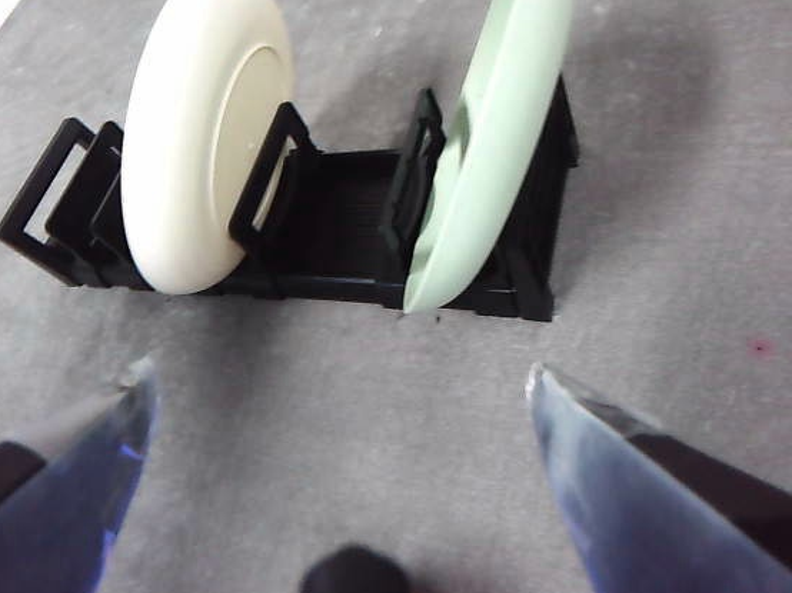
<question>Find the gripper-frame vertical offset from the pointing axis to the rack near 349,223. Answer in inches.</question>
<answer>down 2.6 in</answer>
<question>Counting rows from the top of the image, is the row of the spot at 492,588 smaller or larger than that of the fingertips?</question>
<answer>larger</answer>
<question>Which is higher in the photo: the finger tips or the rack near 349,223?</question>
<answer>the rack near 349,223</answer>
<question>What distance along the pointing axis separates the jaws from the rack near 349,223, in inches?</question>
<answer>about 12.1 in</answer>
